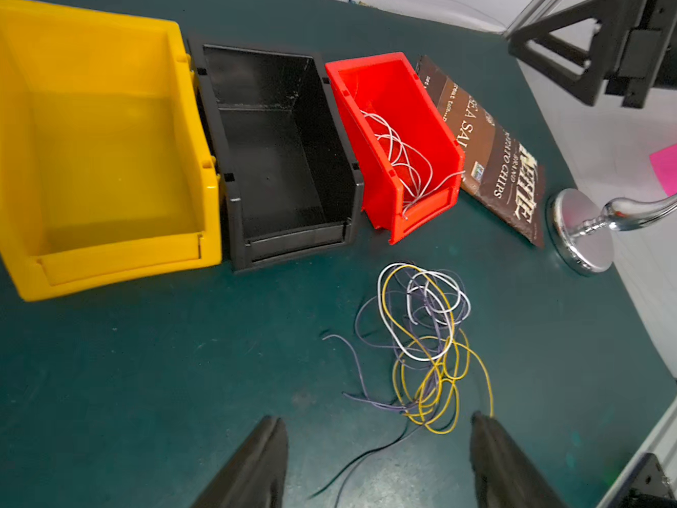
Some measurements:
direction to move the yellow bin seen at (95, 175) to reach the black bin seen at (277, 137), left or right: right
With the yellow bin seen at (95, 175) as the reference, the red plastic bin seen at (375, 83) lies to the right in the picture.
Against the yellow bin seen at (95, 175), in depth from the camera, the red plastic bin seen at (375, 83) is farther.
